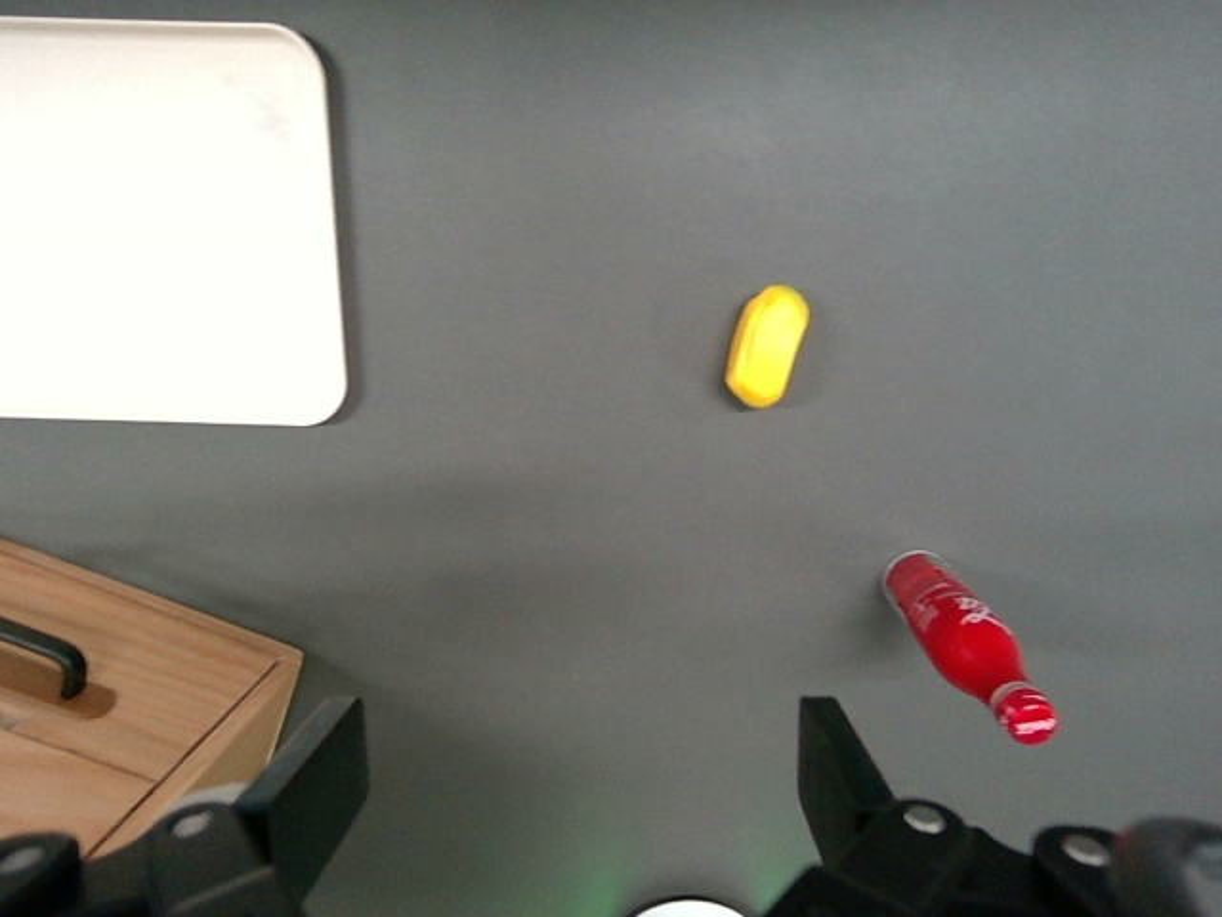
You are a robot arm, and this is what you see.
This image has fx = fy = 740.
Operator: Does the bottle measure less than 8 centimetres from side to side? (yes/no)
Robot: Yes
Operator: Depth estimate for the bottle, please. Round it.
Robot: Approximately 44 centimetres.
